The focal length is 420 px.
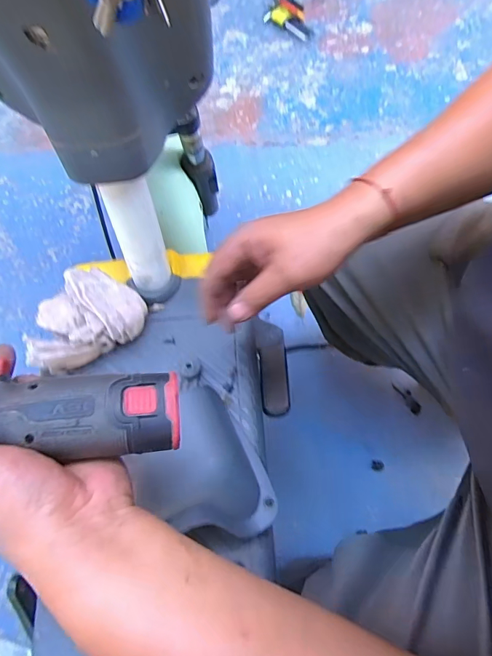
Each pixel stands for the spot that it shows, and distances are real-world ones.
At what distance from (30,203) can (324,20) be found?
3.108 ft

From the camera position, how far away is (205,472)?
0.400m

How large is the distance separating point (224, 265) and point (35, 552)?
0.245 meters

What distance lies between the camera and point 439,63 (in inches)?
44.15

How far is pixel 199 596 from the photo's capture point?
0.694ft

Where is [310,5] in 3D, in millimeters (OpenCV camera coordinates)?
(185, -926, 1199)

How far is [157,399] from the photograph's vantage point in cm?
26.6

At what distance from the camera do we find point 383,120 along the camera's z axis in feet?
3.487

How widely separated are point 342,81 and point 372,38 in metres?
0.191

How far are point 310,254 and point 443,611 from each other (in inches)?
10.95

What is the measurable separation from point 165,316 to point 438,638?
41.4 centimetres

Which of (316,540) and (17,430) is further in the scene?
(316,540)

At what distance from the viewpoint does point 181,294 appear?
552mm

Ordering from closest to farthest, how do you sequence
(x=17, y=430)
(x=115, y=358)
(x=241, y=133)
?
1. (x=17, y=430)
2. (x=115, y=358)
3. (x=241, y=133)

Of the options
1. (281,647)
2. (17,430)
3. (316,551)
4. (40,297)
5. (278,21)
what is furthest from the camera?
(278,21)

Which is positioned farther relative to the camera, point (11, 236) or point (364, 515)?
point (11, 236)

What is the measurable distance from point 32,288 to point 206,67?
0.716 metres

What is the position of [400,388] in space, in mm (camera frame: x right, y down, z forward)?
(306, 120, 827)

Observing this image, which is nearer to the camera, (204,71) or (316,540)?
(204,71)

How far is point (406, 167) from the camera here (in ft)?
1.149

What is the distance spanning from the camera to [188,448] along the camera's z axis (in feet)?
1.322

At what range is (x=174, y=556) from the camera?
22.9cm

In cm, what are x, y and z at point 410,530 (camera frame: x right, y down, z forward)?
(16.6, 20.5, 42.2)
